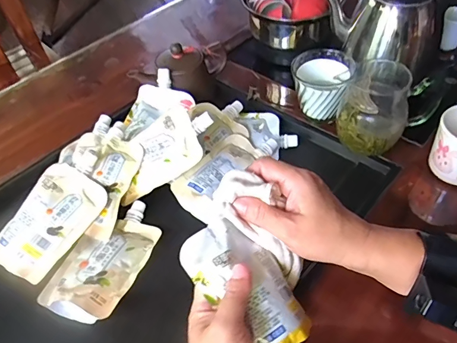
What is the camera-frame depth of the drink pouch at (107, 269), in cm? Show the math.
Edges: (144, 203), (61, 316)
Actual size parallel to the image plane ≈ 15.6 cm
Size in pixels = √((144 - 61)² + (316 - 203)²) = 140 px
Focal length ≈ 390 px
Depth = focal length × actual size / size in pixels = 390 × 15.6 / 140 = 43.5 cm
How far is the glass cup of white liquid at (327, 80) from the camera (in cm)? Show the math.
Edges: (323, 48), (323, 121)
Actual size parallel to the image plane ≈ 10.0 cm
Size in pixels = 121 - 48 = 73 px
Depth = focal length × actual size / size in pixels = 390 × 10.0 / 73 = 53.4 cm
